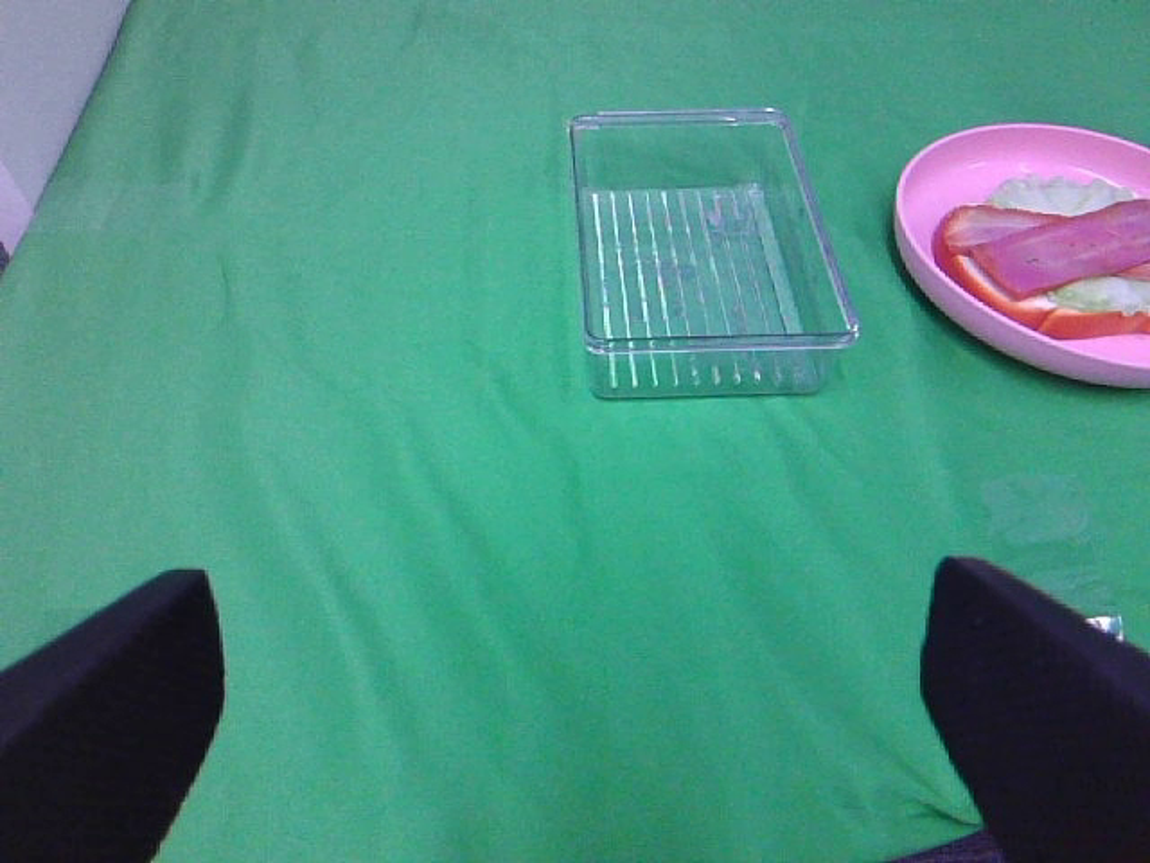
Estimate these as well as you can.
Teleop here, how wide is the tray so I can set the jaws? [centimeters]
=> 14.1
What's the length of the vector from the plate at (x=926, y=270) to the tray at (x=710, y=252)? [centimeters]
=> 12.1
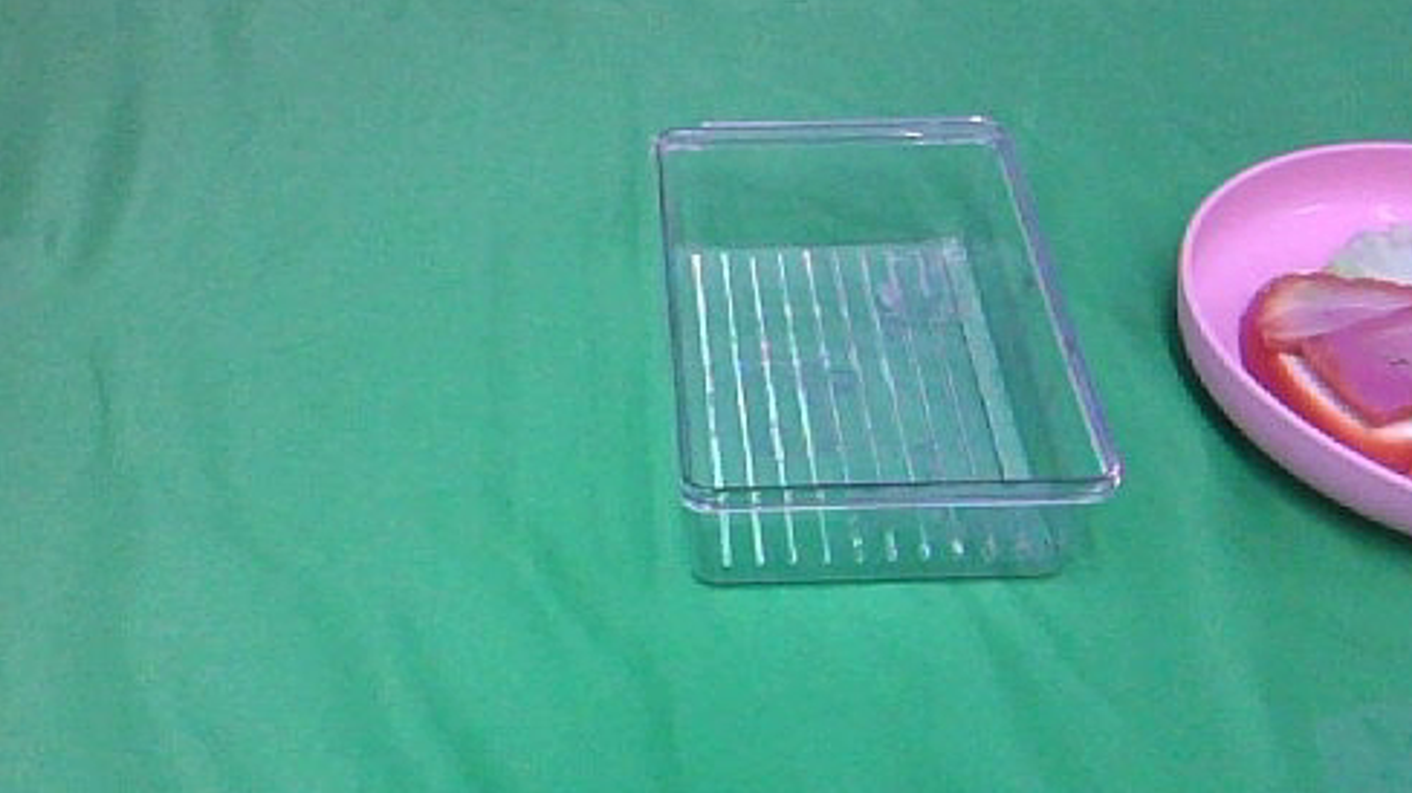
What's the length of the vector from the plate at (x=1364, y=493) to the tray at (x=889, y=493)? [centimeters]
=> 16.3
